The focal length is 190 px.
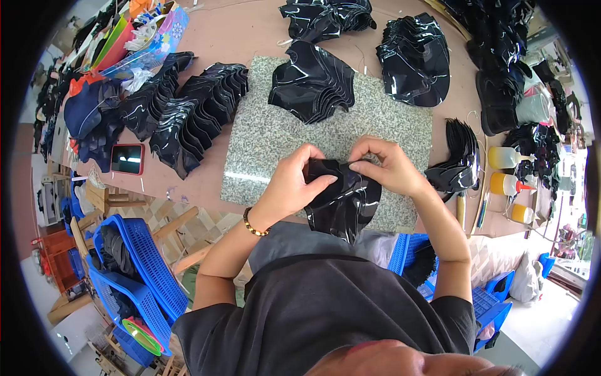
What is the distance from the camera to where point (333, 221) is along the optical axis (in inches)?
12.86

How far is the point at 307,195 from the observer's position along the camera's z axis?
27.3cm

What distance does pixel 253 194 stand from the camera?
34.2 centimetres

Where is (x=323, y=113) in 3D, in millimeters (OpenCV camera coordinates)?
(29, -117, 280)

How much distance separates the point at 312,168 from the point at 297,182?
0.142 feet

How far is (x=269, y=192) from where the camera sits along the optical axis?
0.270 m

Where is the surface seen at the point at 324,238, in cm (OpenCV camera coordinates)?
(3.8, 9.7, 37.0)

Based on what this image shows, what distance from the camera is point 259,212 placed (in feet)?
0.891

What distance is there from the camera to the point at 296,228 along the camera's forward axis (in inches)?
15.62

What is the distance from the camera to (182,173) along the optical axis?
342mm

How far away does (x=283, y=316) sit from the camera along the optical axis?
0.630ft

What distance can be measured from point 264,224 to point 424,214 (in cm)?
26.2

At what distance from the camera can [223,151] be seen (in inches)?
13.95

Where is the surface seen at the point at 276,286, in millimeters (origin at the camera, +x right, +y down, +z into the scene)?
(-37, 127, 226)

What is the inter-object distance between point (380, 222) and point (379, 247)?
86mm

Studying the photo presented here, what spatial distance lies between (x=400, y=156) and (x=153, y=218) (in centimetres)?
140.3

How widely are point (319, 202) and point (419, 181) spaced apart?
6.85 inches
